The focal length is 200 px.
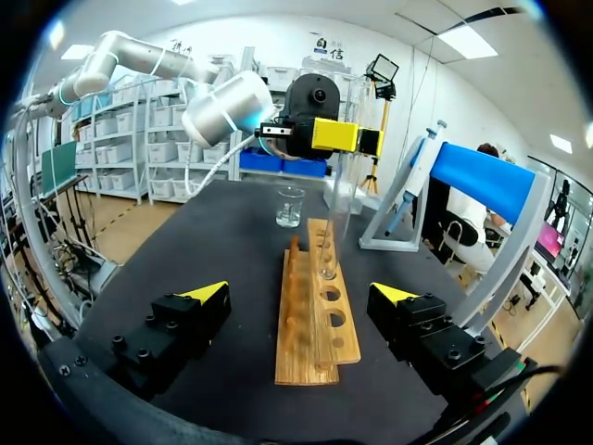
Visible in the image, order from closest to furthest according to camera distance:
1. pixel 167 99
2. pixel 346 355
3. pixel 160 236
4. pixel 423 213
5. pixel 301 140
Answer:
pixel 346 355 → pixel 301 140 → pixel 160 236 → pixel 423 213 → pixel 167 99

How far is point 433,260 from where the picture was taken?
400mm

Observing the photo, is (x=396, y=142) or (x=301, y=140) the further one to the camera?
(x=396, y=142)

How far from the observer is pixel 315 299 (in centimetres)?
17.4

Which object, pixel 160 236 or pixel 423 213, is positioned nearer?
pixel 160 236

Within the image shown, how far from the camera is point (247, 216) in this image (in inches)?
19.24

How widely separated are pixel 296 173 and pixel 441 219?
132.8 cm

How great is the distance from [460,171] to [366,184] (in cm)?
221.2

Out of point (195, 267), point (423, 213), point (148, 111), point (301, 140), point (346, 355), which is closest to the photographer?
point (346, 355)

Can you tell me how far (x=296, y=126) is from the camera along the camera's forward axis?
20.0 centimetres

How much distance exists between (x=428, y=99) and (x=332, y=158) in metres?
1.750

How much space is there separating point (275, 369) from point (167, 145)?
2349 mm

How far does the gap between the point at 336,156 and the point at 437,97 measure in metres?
1.894

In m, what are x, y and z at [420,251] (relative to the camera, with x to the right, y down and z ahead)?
(0.311, 0.090, 0.434)

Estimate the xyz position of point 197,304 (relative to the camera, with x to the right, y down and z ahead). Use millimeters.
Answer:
(-40, 34, 64)

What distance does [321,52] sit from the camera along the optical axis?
174.1 centimetres

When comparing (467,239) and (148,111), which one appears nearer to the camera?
(467,239)

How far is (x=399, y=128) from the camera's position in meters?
2.161

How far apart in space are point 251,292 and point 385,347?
0.210 m

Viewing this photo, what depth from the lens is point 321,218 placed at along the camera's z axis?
537 millimetres

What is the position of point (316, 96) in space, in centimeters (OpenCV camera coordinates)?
(2.0, -14.8, 20.8)

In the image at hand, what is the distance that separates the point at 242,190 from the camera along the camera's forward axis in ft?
2.135

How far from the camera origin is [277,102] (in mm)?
1913
